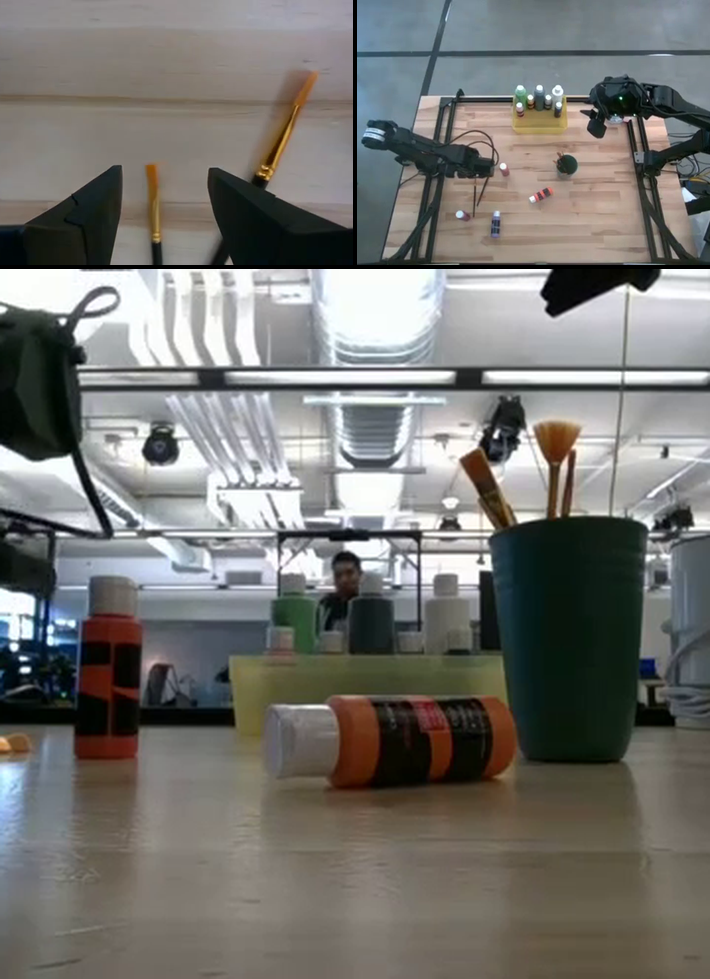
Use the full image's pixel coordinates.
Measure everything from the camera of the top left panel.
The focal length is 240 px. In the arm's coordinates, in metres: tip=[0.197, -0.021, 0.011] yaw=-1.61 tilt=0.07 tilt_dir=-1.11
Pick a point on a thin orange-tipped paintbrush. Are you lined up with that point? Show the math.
Thin orange-tipped paintbrush: pixel (153, 210)
Where the gripper would land: (162, 164)
Gap right in the picture: about -0.004 m
Gap up in the picture: about -0.026 m
Picture right, in the arm's axes = (cos(yaw), sin(yaw)) = (cos(-1.61), sin(-1.61)) = (-0.039, -0.999)
Picture up, in the arm's axes = (-sin(yaw), cos(yaw)) = (0.999, -0.039)
Move = gap right * picture right + gap up * picture up = -0.004 * (-0.039, -0.999) + (-0.026) * (0.999, -0.039) = (-0.026, 0.005) m
New position = tip + move = (0.197, -0.021) + (-0.026, 0.005) = (0.171, -0.016) m
Length of the move = sqrt((-0.026)^2 + 0.005^2) = 0.026 m
Lined up (within 0.02 m)? 0.026 >= 0.02, so no
